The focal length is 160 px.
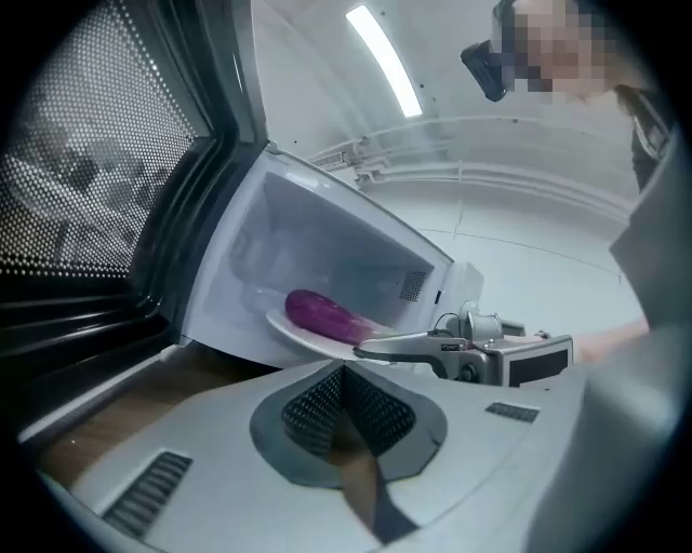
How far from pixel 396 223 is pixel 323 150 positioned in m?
3.084

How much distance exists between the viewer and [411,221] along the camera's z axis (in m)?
2.244

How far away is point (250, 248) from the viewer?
328 millimetres

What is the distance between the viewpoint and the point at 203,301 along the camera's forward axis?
13.5 centimetres

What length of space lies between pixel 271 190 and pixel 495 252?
7.525 ft

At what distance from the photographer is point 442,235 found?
193.4cm

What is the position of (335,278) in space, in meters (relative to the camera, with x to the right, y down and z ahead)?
(-0.031, 0.003, 0.456)

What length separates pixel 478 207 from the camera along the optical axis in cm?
177.6

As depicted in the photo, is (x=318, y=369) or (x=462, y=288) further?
(x=462, y=288)

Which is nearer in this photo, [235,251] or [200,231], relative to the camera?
[200,231]

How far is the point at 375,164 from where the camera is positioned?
2264 millimetres

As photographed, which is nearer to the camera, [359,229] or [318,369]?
[318,369]

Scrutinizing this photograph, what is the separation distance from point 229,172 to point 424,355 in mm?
248

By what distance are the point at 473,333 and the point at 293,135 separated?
3.948 meters

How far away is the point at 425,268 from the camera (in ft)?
0.855

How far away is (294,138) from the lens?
2.636m

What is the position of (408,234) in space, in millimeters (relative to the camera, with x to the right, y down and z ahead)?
(89, -61, 223)

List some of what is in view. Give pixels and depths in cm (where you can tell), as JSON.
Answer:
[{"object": "eggplant", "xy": [324, 314], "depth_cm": 18.4}, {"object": "plate", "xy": [294, 332]}]
